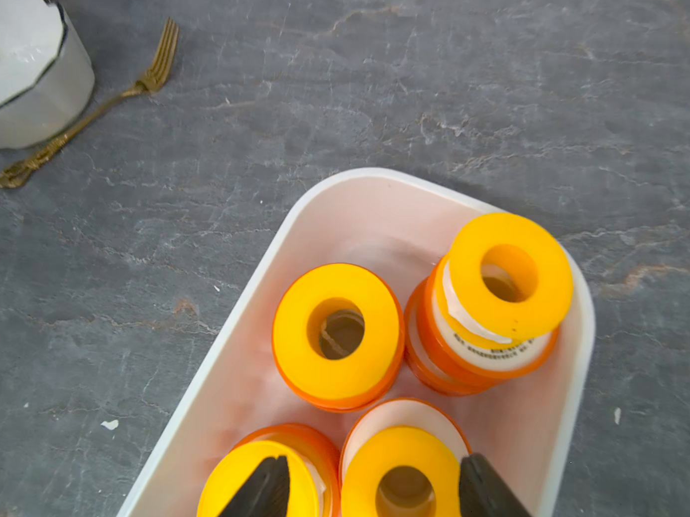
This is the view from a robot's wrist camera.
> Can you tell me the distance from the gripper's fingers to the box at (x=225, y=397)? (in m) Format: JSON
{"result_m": 0.116}
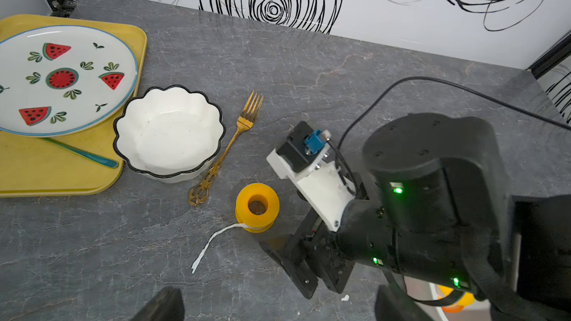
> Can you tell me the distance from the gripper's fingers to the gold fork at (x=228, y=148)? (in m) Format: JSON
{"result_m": 0.309}
